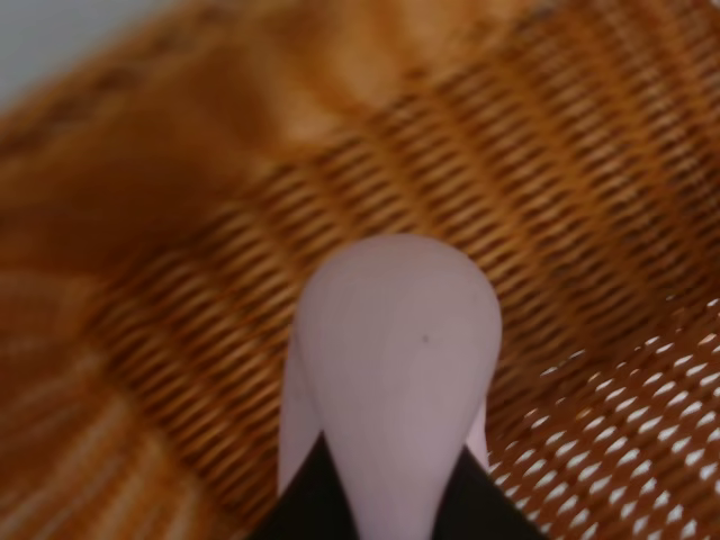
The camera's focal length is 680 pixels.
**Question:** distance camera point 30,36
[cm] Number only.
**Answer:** 22.0

